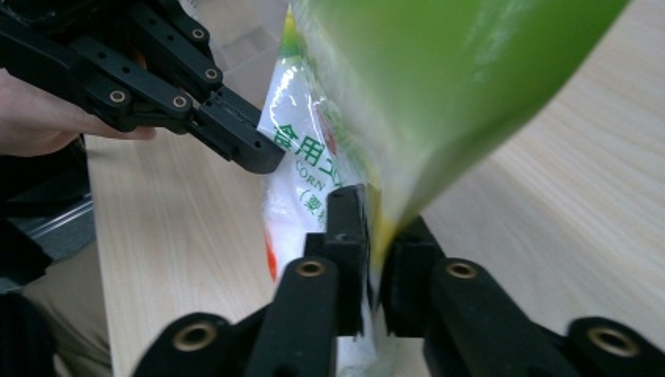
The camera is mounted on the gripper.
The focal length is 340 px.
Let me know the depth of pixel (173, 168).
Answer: approximately 30.5 cm
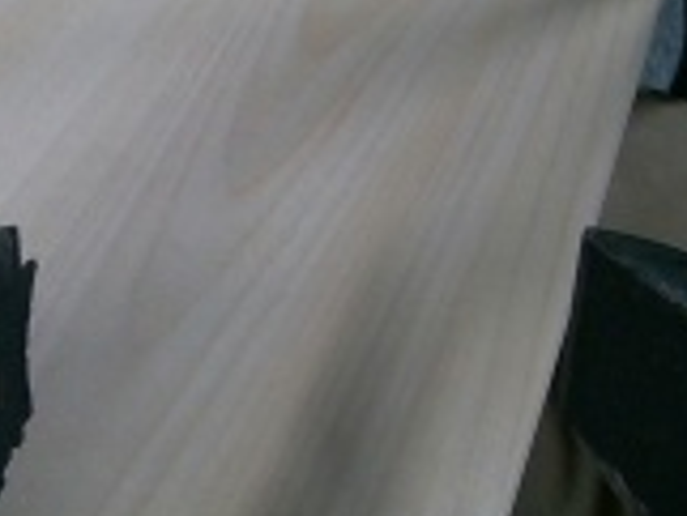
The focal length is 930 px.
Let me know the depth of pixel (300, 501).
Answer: approximately 15.4 cm
